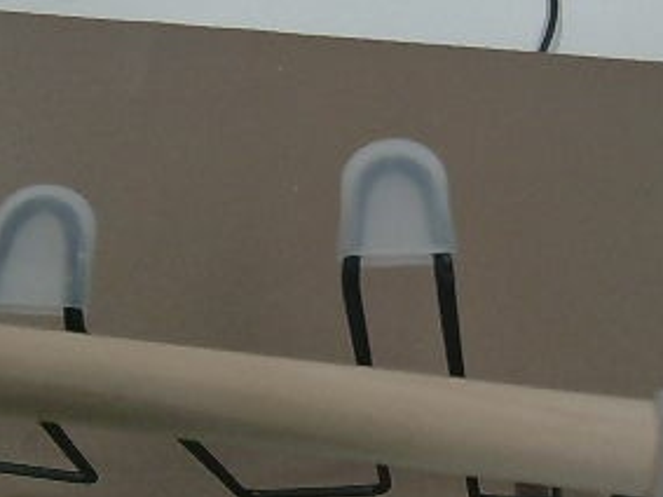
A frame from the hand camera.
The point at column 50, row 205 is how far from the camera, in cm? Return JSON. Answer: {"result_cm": 19.8}
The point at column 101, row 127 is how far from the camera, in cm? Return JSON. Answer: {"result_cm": 40.8}
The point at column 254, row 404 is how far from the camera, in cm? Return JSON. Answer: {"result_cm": 15.6}
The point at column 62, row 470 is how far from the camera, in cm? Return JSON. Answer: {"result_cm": 33.7}
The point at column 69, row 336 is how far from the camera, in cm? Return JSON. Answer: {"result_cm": 16.5}
